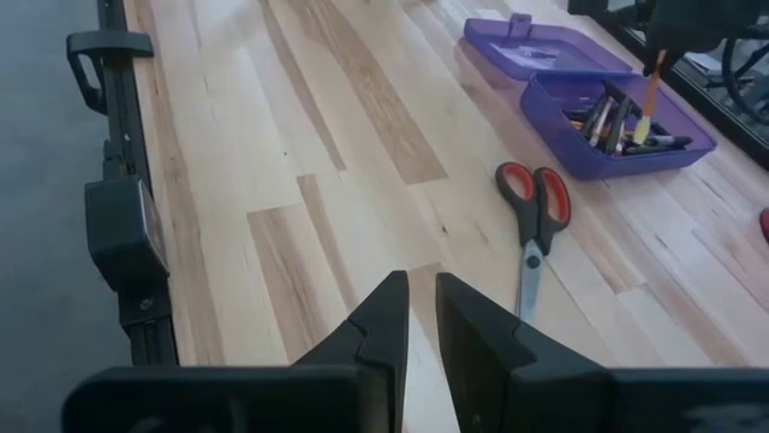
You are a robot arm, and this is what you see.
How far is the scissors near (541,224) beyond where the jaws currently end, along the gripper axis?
Roughly 21.6 centimeters
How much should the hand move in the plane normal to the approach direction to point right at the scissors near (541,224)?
12.1 centimeters to the right, 6.6 centimeters down
